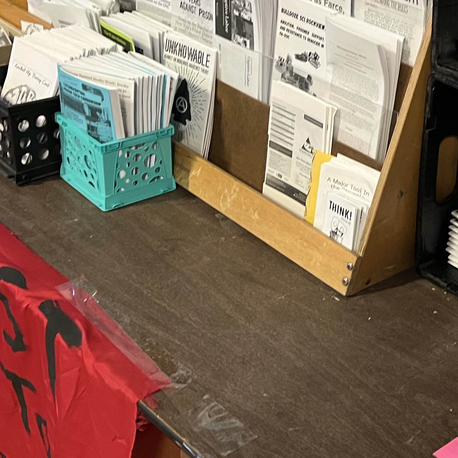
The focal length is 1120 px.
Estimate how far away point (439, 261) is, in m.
1.302
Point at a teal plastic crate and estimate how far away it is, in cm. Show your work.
Location: (117, 165)
Edge pixels: (61, 159), (174, 172)
Size in pixels = sqrt((174 - 61)^2 + (172 - 159)^2) = 114 px
True size ≈ 14.4 cm
Distance from the camera = focal length * true size / size in pixels = 1120 * 14.4 / 114 = 141.5 cm
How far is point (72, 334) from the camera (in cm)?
117.8
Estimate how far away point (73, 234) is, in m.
1.355
